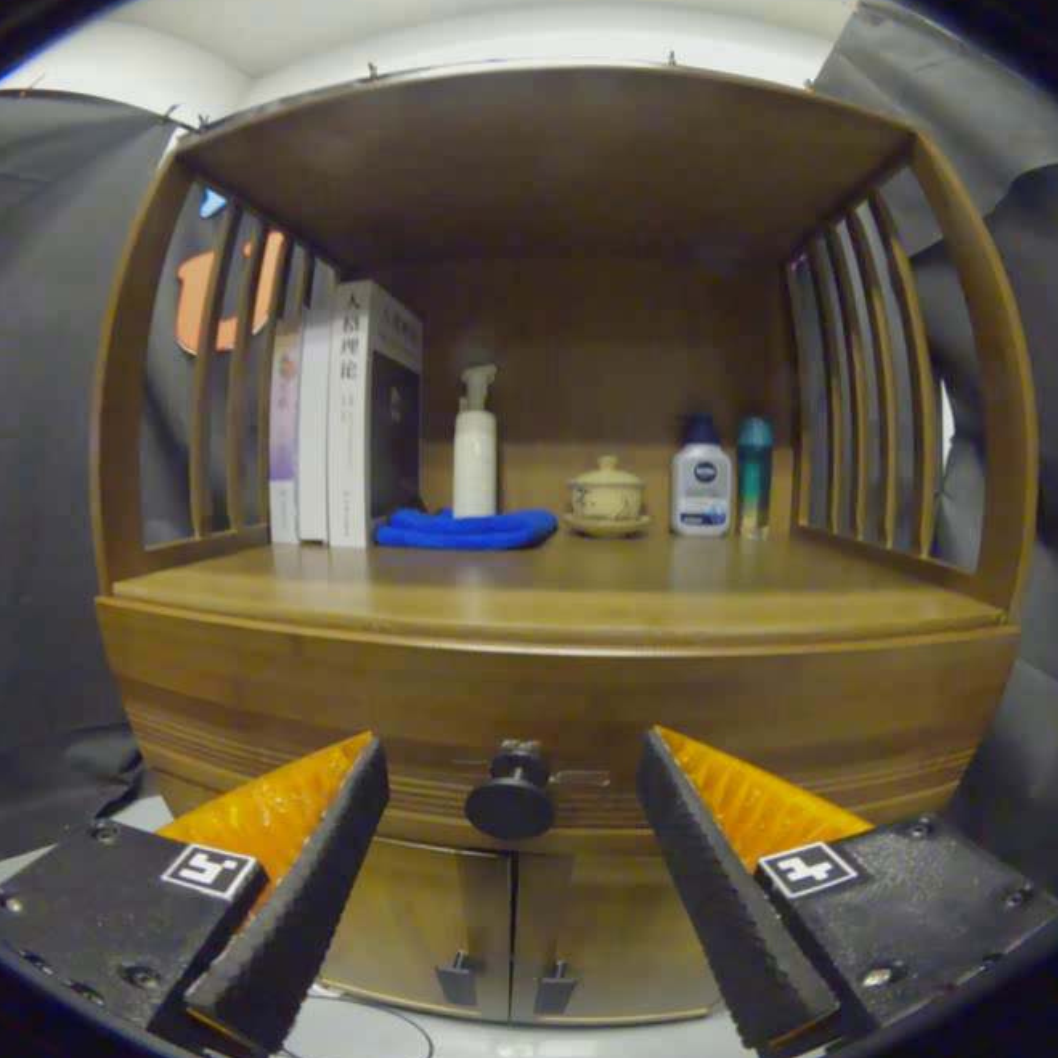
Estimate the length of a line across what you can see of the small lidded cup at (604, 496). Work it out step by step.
Real size ≈ 7.6 cm
Edge pixels: (565, 496), (646, 496)
Size in the image = 646 − 565 = 81 px
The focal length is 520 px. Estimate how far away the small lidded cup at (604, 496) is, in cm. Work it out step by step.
Depth = focal length × real size ÷ size in the image = 520 × 7.6 ÷ 81 = 48.8 cm
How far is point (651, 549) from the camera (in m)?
0.421
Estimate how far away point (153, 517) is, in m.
0.904
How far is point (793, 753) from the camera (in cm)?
19.8
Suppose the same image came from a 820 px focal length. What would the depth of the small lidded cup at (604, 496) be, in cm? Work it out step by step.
Depth = focal length × real size ÷ size in the image = 820 × 7.6 ÷ 81 = 76.9 cm
